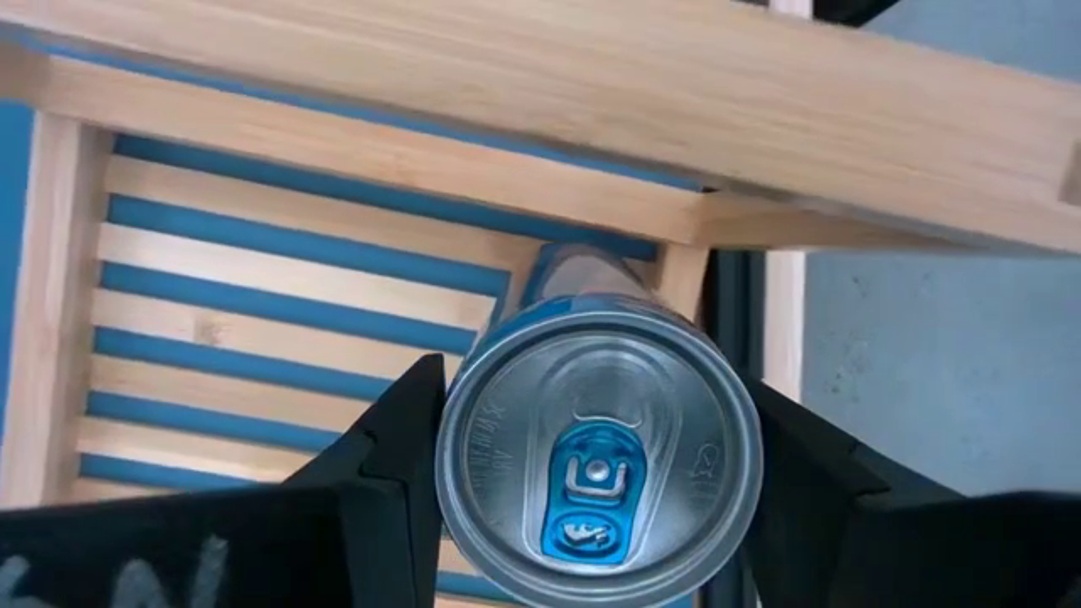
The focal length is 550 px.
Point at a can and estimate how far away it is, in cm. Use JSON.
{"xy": [598, 450], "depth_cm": 8.6}
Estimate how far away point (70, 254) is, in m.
0.21
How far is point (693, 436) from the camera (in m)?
0.09
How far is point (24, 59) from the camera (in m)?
0.18
